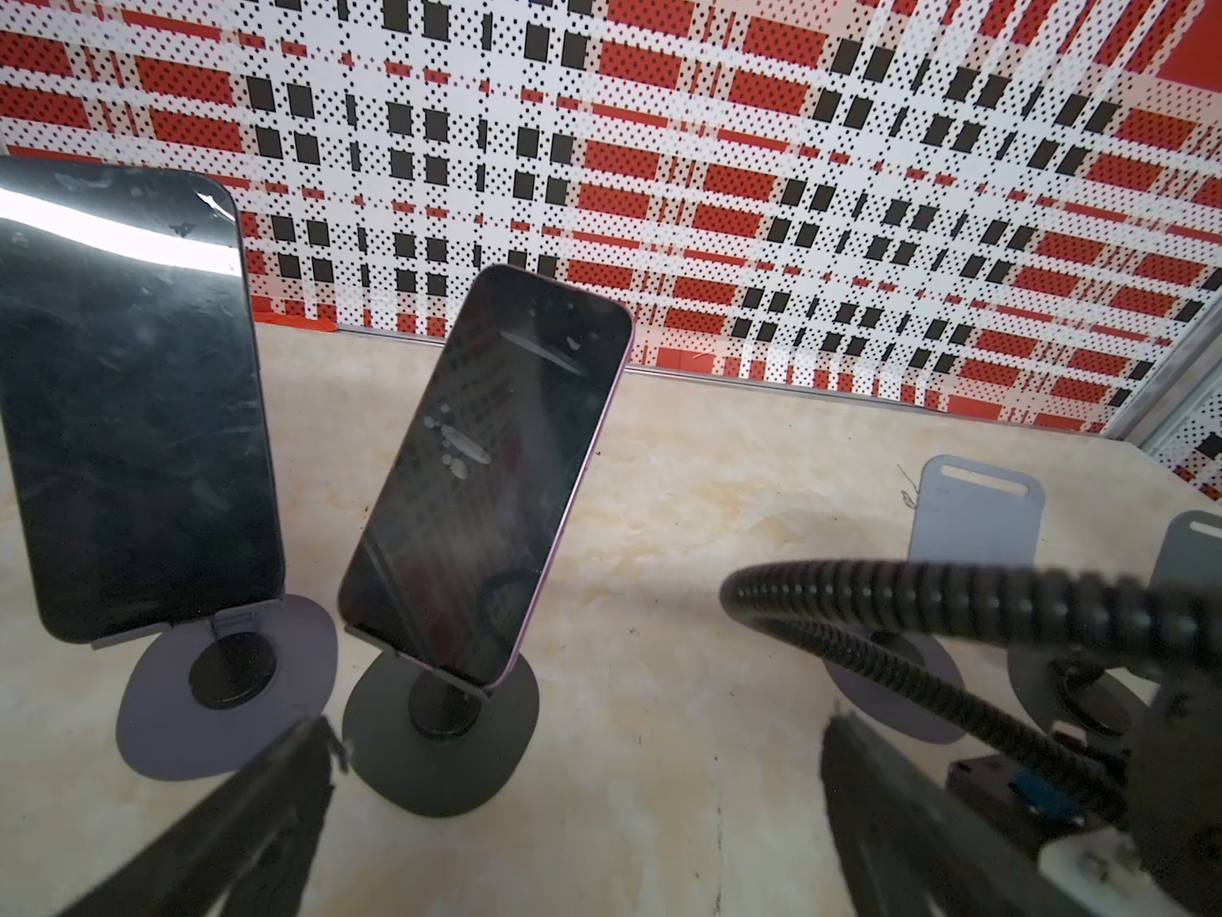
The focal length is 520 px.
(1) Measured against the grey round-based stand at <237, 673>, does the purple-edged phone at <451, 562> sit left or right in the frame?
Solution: right
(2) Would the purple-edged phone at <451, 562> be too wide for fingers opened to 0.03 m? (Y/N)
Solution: Y
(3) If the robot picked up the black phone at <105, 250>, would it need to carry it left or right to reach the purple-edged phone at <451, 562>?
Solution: right
